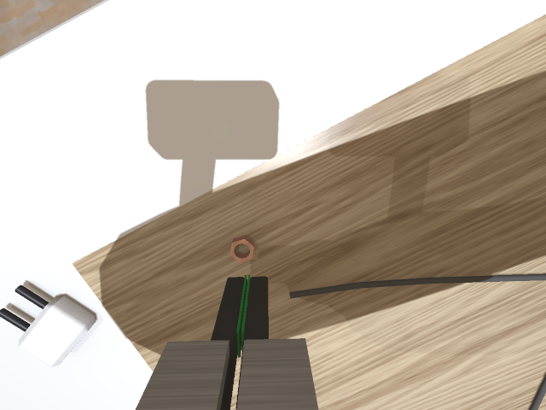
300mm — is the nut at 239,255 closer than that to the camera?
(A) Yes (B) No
A
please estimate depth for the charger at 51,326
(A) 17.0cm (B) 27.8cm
A
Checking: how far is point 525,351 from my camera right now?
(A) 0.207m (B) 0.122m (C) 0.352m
A
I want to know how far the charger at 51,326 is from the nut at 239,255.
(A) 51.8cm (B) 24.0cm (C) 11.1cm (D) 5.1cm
C
